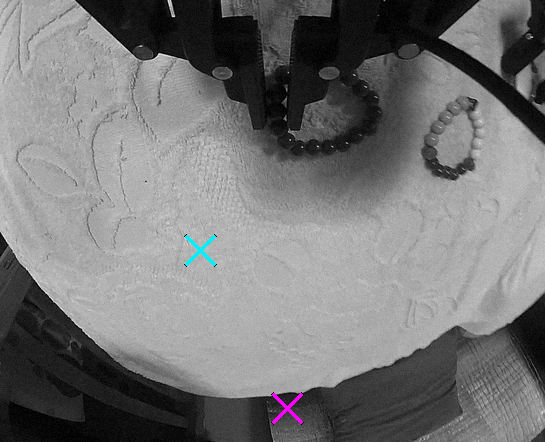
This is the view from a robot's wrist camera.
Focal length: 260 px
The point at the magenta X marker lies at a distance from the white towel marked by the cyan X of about 31.9 in.
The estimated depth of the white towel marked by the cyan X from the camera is 6.9 in.
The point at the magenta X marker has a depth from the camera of 27.4 in.
